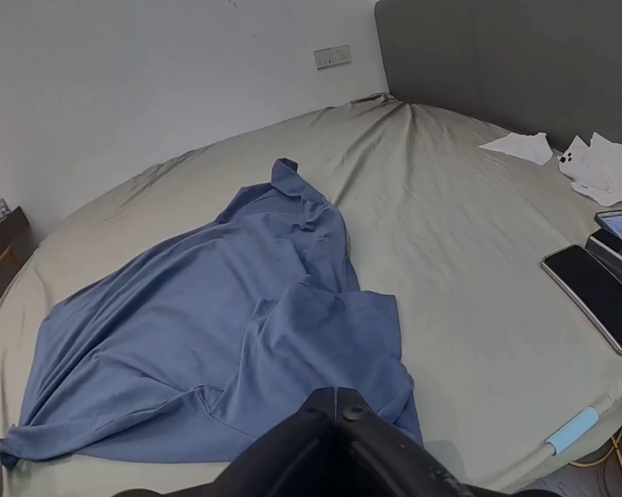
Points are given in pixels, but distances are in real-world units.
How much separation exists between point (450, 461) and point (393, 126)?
2.842 ft

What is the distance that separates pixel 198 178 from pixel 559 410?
101.4 cm

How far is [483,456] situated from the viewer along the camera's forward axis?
0.156 metres

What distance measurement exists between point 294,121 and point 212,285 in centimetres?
106.6

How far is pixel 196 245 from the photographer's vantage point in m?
0.501

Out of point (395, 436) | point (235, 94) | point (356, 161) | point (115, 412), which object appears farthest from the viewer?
point (235, 94)

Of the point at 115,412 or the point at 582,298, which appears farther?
the point at 115,412

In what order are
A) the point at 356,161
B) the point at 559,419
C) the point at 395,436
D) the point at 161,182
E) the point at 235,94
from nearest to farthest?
1. the point at 395,436
2. the point at 559,419
3. the point at 356,161
4. the point at 161,182
5. the point at 235,94

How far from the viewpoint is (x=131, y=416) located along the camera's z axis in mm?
237

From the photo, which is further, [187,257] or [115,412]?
[187,257]

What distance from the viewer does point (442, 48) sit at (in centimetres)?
74.8

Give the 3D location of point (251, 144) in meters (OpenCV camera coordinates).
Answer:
(-0.238, -0.404, 1.085)

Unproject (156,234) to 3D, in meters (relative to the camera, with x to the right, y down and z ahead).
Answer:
(-0.367, -0.036, 0.633)

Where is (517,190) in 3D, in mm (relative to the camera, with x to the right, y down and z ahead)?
(348, -106, 409)

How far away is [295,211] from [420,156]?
1.037ft

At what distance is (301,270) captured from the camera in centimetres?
36.4

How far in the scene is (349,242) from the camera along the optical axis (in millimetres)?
409

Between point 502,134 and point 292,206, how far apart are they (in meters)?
0.582

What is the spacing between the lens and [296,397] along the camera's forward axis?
0.711ft

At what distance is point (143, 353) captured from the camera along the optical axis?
33.5cm

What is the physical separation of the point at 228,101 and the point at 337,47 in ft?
1.916

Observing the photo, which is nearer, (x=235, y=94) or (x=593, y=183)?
(x=593, y=183)

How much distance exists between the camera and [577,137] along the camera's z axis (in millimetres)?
405
